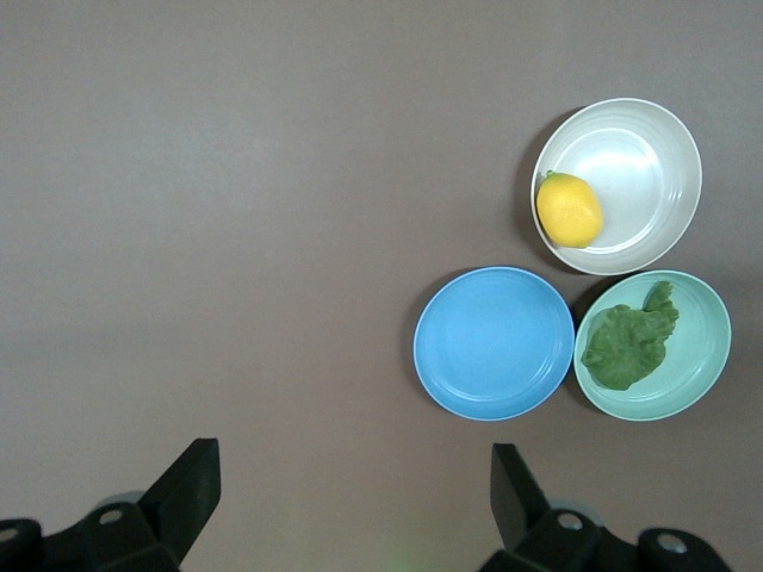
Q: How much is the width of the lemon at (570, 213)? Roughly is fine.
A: 7 centimetres
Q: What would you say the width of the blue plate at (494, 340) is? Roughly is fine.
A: 19 centimetres
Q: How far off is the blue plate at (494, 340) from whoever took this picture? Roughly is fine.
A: 57 centimetres
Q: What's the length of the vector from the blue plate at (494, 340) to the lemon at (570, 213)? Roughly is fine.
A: 18 centimetres
